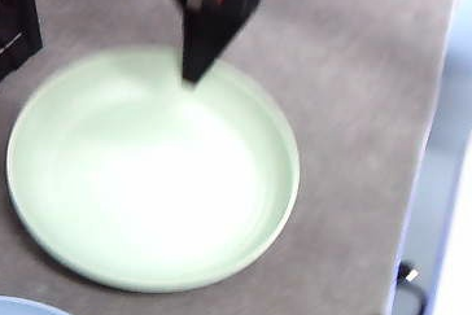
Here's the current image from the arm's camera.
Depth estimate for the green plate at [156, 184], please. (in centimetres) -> The camera is 44.7cm from the green plate at [156, 184].
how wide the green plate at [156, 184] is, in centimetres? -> Looks like 21.1cm.
